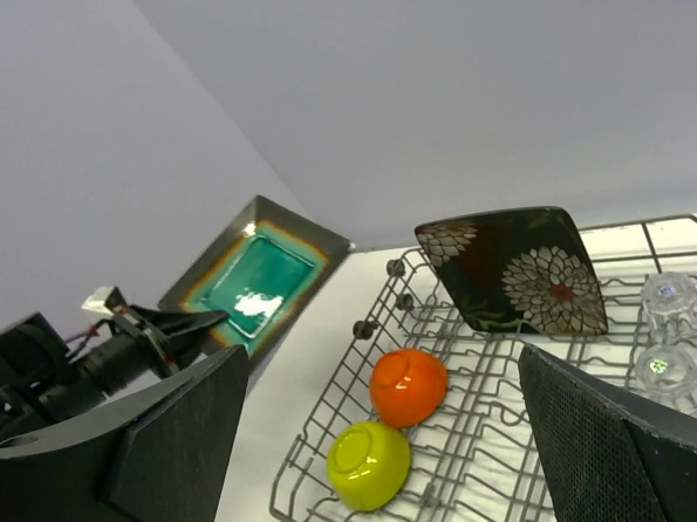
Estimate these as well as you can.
**Question:** Picture the camera frozen in place: which way must the rack located at [472, 502] move to reach the horizontal centre of the image?
**Answer:** Left.

**Question:** The flowered black plate located at [513, 268] left of gripper? True or false?
**Answer:** False.

**Question:** To place the flowered black plate located at [513, 268] at the rack located at [472, 502], would a person move it down or up in the picture?
**Answer:** Down.

